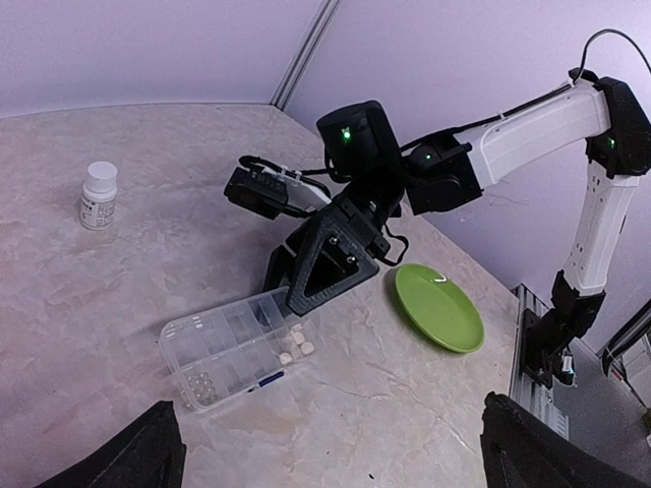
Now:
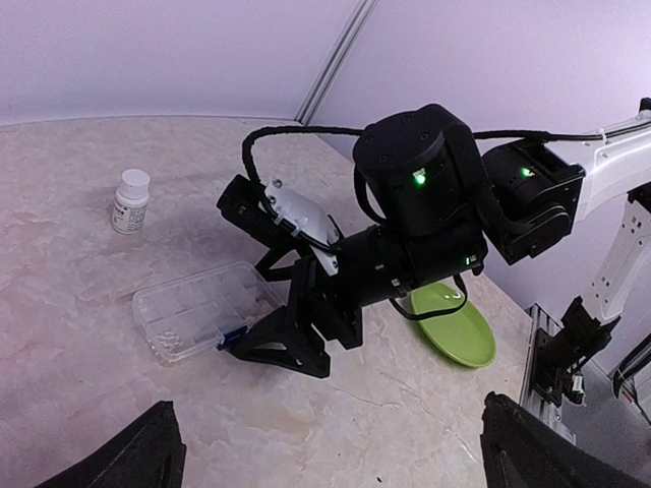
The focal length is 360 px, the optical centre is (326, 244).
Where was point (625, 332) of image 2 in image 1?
[612, 311]
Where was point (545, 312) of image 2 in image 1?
[531, 292]
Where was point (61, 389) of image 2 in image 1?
[34, 401]
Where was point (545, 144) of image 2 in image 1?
moved
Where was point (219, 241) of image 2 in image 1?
[193, 232]
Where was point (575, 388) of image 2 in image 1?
[565, 369]
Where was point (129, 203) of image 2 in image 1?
[97, 198]
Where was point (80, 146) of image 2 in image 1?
[48, 141]
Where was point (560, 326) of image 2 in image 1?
[548, 306]
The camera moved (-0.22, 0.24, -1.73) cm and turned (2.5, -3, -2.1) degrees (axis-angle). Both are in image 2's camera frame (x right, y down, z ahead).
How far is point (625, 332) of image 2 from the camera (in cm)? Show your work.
Match in image 1: (612, 311)
Lens distortion: too large to triangulate
Depth by eye ≈ 59.3 cm
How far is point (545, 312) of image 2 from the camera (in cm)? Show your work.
Match in image 1: (531, 292)
Lens distortion: too large to triangulate
Depth by eye ≈ 69.9 cm
